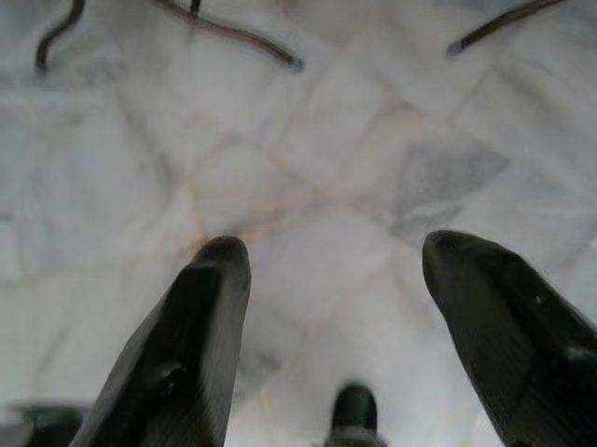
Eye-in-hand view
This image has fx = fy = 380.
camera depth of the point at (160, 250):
724 mm.
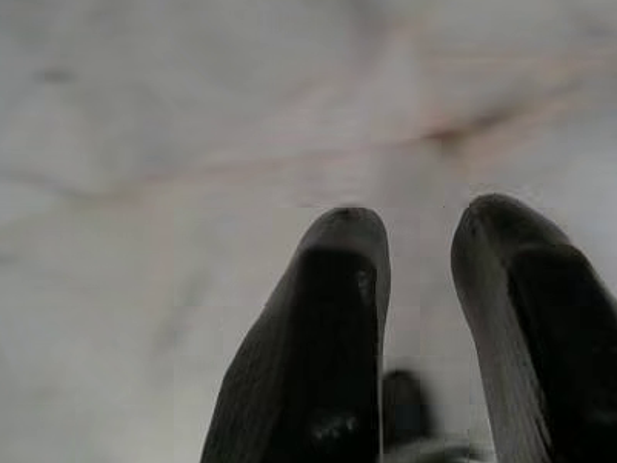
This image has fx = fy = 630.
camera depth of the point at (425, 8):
743 mm.
